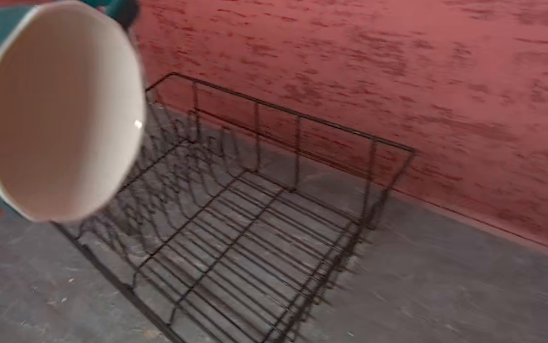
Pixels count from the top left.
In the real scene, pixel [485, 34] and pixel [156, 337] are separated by 19.2 in, point to point.
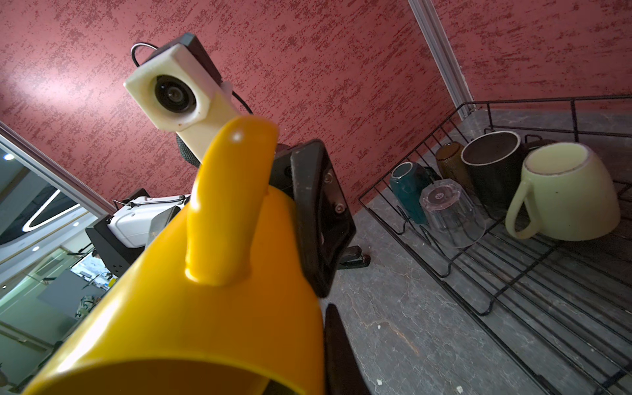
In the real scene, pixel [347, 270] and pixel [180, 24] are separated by 28.0 in, point to point.
